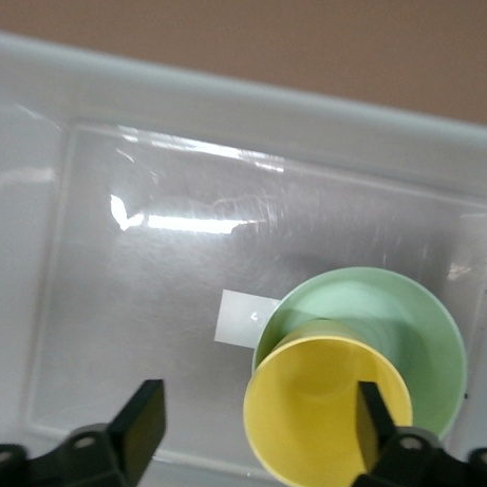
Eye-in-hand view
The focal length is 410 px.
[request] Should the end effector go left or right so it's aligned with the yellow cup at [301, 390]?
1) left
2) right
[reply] 2
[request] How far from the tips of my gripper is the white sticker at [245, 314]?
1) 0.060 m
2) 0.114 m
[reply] 2
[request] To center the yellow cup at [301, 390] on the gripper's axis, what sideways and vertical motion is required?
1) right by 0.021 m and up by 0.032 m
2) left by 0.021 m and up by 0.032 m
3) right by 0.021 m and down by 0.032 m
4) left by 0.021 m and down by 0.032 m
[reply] 3
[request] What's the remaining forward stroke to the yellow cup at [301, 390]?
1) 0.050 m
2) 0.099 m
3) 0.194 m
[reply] 2
